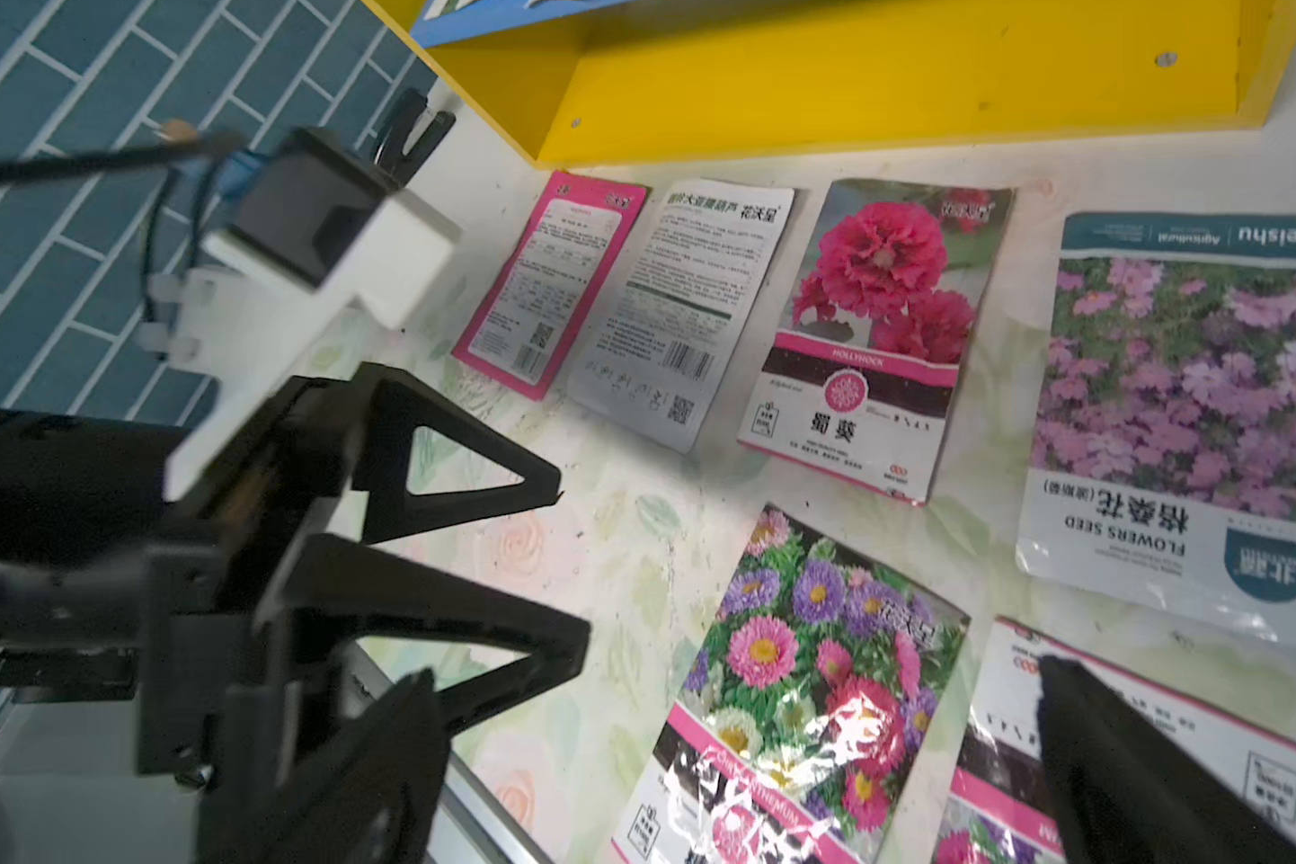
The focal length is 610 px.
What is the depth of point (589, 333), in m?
0.439
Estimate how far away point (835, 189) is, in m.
0.393
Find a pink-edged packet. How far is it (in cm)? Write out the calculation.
Location: (526, 326)
Opposite edges: (496, 378), (607, 180)
Size in pixels = sqrt((607 - 496)**2 + (378 - 180)**2) = 227 px
Real size ~ 17.3 cm
Depth = focal length * real size / size in pixels = 610 * 17.3 / 227 = 46.5 cm
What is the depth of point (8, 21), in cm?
50.3
